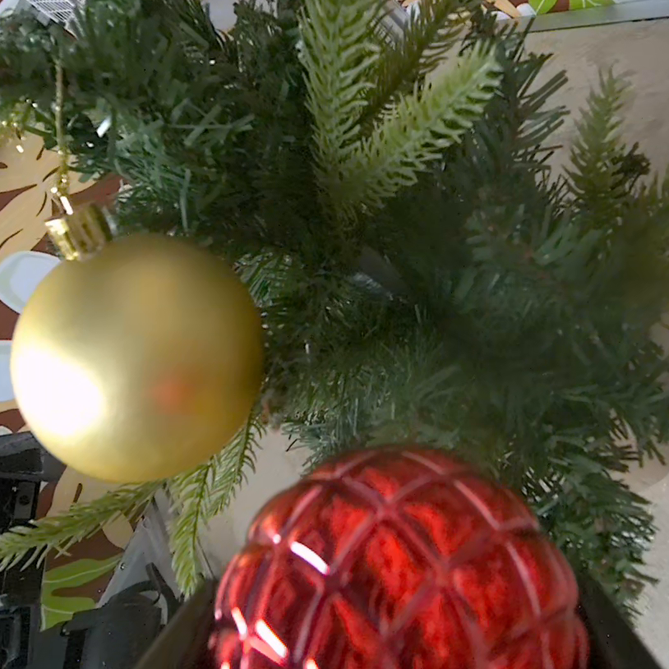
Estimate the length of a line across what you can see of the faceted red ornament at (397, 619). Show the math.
Physical size: about 4.8 cm
Edges: (217, 619), (579, 619)
Size in pixels = 579 - 217 = 362 px
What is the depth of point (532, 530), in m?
0.078
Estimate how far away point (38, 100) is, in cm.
11.9
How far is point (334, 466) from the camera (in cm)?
8.3
